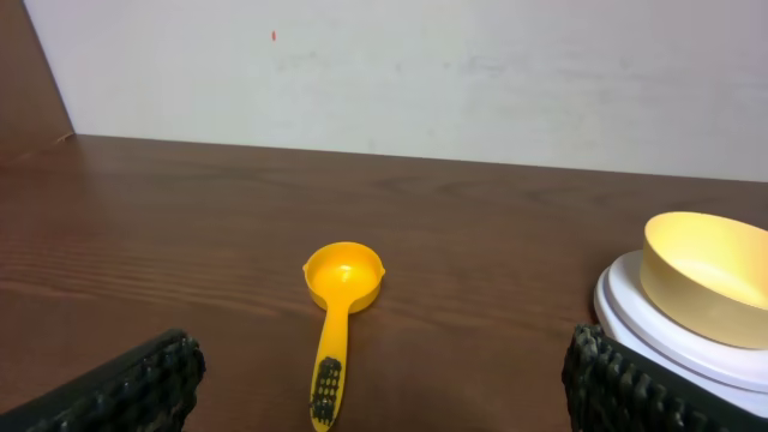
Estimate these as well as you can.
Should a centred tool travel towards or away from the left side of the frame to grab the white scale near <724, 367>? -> Away from.
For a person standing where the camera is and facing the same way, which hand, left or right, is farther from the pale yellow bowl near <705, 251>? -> Left.
